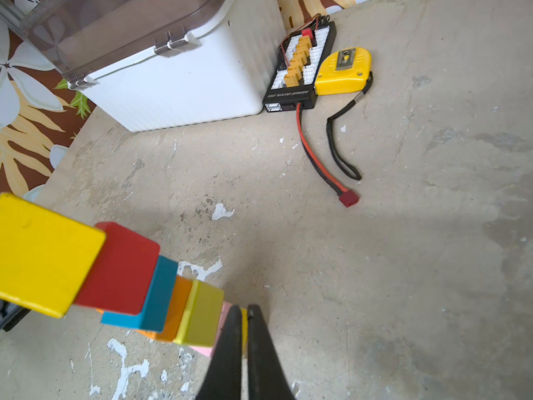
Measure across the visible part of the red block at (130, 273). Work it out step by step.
Physical size ≈ 2.6 cm
Edges: (93, 263), (151, 279)
Apparent size = √((151 − 93)² + (279 − 263)²) = 60 px
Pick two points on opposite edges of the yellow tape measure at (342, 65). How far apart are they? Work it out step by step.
Physical size ≈ 5.0 cm
Edges: (341, 50), (345, 93)
Apparent size = √((345 − 341)² + (93 − 50)²) = 43 px
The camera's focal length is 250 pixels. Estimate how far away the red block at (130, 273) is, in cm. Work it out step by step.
Depth = focal length × physical size ÷ apparent size = 250 × 2.6 ÷ 60 = 10.8 cm
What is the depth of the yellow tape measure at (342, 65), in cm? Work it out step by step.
Depth = focal length × physical size ÷ apparent size = 250 × 5.0 ÷ 43 = 29.1 cm
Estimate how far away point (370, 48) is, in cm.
31.2
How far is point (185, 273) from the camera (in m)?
0.28
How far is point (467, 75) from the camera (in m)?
0.23
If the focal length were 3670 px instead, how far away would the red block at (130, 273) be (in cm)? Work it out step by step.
Depth = focal length × physical size ÷ apparent size = 3670 × 2.6 ÷ 60 = 159.0 cm
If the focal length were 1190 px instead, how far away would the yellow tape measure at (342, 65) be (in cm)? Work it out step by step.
Depth = focal length × physical size ÷ apparent size = 1190 × 5.0 ÷ 43 = 138.4 cm
